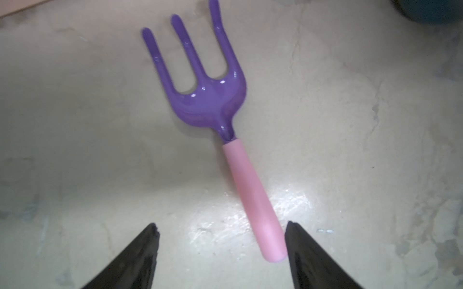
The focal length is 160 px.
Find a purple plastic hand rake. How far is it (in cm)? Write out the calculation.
Location: (208, 107)
Opposite edges: (179, 17), (279, 260)
Span in pixels = sqrt((279 - 179)^2 + (260 - 17)^2) = 263 px
Physical span ≈ 21.7 cm
Depth = focal length * physical span / span in pixels = 160 * 21.7 / 263 = 13.2 cm
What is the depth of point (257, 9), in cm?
14.3
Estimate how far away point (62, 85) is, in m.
0.146
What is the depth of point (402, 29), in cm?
14.9
